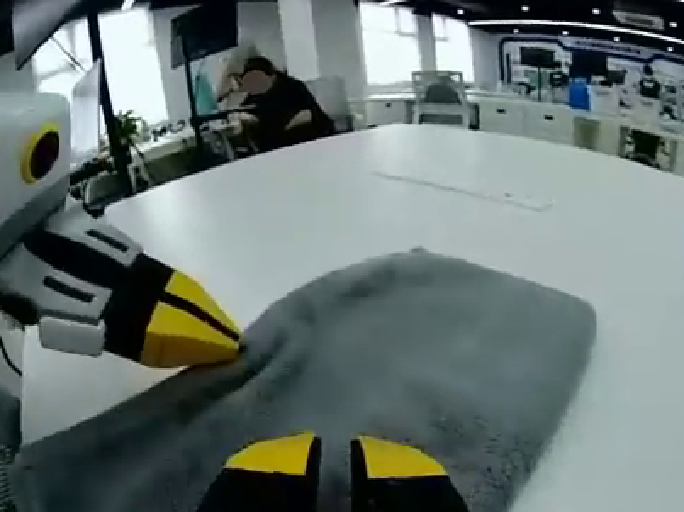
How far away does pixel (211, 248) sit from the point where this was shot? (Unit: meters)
around 0.395 m
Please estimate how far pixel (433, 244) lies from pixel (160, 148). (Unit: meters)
around 2.092 m
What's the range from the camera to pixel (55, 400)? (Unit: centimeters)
around 18.3 cm
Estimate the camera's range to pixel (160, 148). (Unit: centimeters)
around 193.2 cm
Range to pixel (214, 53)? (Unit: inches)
around 62.7 in
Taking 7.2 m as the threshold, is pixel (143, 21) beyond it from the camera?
no
